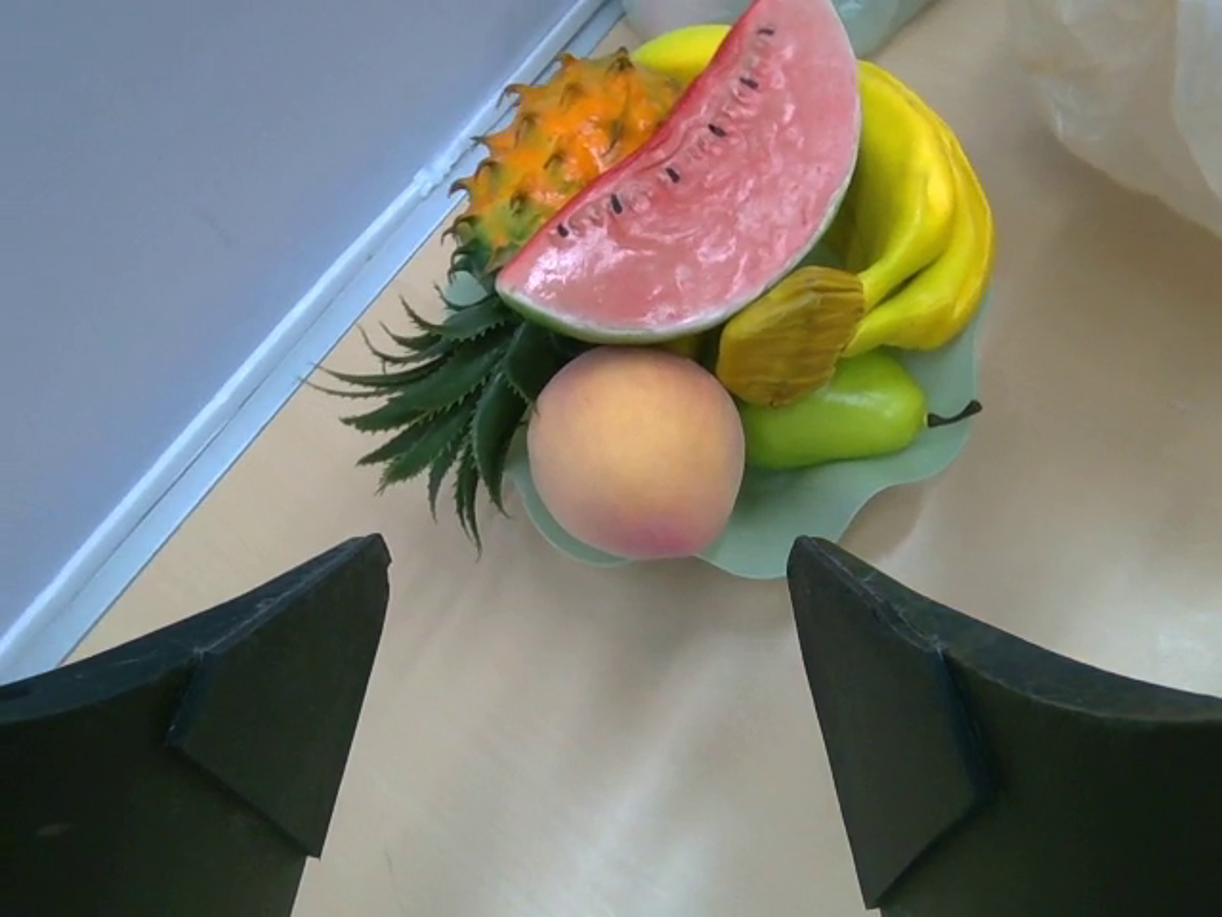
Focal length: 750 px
[request] If the green pear-like fruit at column 867, row 411 had to be moved to sit on the centre marker, should it go left or right? Answer in JSON.
[reply] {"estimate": "left"}
[request] If the peach started tipping sideways toward the green pear-like fruit at column 867, row 411, which side of the peach, right or left as the camera sees it, would need a brace? Answer in JSON.
[reply] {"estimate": "right"}
